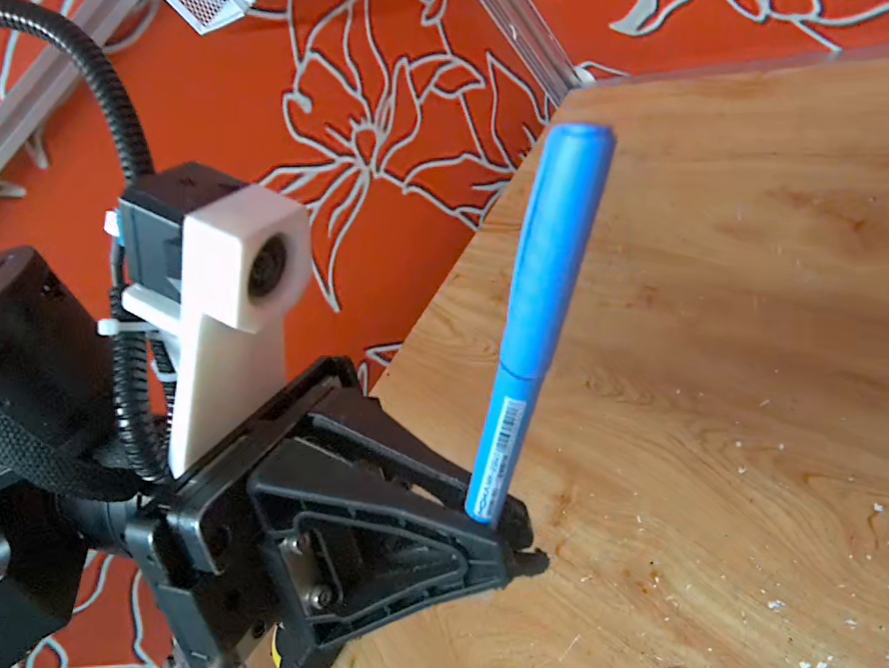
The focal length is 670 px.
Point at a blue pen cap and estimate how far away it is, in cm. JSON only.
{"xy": [575, 152], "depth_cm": 13.2}
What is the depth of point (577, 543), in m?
0.485
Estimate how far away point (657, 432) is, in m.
0.493
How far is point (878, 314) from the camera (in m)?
0.430
